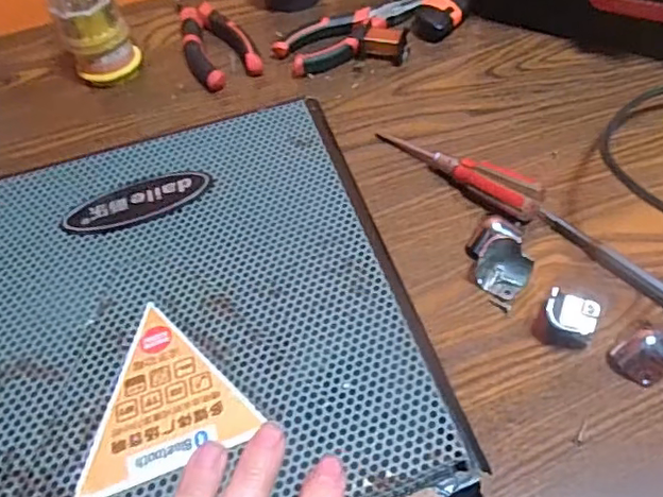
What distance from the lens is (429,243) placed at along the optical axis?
1.297 feet

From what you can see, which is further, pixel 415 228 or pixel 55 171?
pixel 415 228

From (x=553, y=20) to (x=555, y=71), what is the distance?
0.164 feet

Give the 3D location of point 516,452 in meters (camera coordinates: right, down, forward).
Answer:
(0.095, 0.105, 0.303)

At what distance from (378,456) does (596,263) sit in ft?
0.74

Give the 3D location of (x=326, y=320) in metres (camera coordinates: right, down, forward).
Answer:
(-0.001, 0.029, 0.250)

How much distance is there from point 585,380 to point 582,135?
0.648 feet

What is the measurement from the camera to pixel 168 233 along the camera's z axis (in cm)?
29.2

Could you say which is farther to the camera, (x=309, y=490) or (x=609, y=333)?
(x=609, y=333)

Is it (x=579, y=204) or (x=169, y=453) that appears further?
(x=579, y=204)

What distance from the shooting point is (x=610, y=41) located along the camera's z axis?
1.588 feet

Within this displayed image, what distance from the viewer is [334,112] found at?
469 millimetres

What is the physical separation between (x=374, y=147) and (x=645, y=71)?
0.23 metres

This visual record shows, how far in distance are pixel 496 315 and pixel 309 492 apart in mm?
193

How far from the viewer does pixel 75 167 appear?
33.0 centimetres

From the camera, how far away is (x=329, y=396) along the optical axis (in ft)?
0.74

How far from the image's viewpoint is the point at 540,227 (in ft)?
1.27

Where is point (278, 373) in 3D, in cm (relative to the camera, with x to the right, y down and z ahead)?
(-2.0, 4.8, 23.7)

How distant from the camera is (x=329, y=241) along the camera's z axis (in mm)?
276

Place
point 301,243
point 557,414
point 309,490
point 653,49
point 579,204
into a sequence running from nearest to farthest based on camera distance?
point 309,490
point 301,243
point 557,414
point 579,204
point 653,49

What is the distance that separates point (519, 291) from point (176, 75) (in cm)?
33.6

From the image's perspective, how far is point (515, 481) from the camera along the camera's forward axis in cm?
29.5

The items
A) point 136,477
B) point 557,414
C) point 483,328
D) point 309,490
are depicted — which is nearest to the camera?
point 309,490
